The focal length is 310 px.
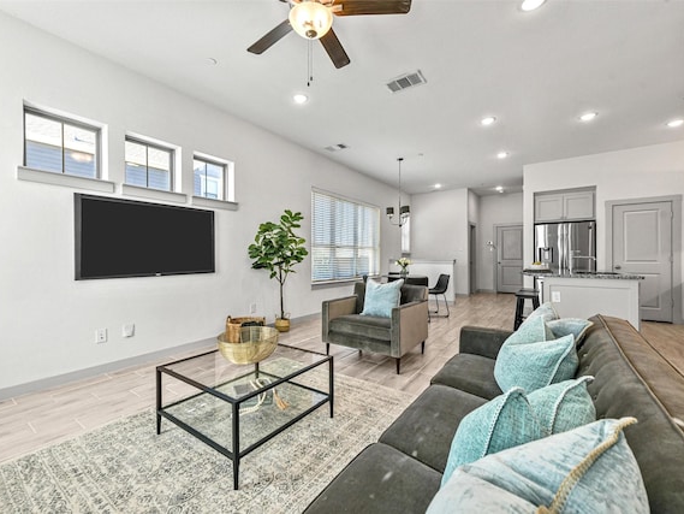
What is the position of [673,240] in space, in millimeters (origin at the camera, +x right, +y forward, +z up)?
(5347, 5305, 272)

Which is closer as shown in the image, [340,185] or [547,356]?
[547,356]

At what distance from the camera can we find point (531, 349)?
4.63 ft

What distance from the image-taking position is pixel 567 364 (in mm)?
1348

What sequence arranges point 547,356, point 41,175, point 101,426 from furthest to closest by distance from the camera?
point 41,175, point 101,426, point 547,356

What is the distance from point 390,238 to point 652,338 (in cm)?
501

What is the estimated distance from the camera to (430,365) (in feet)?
10.7

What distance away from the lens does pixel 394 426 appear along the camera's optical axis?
133cm

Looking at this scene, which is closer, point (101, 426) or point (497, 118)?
point (101, 426)

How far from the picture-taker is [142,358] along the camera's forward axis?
318 cm

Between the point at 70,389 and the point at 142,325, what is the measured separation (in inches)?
30.7

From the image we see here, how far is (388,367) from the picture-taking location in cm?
316

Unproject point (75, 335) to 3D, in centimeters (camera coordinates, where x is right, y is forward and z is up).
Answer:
(-241, 273, -71)

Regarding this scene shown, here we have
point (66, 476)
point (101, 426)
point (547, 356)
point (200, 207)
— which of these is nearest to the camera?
point (547, 356)

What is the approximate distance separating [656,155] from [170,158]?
7426mm

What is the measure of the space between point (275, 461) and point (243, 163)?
3.67m

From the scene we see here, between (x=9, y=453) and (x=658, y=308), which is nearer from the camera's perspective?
(x=9, y=453)

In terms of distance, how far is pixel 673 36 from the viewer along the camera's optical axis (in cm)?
283

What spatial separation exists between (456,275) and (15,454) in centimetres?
805

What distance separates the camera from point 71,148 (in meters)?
2.84

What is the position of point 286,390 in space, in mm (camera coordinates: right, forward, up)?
(-416, 2320, -993)

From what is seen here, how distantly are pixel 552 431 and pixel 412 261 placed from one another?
7238 millimetres

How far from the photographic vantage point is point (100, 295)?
2.90 meters
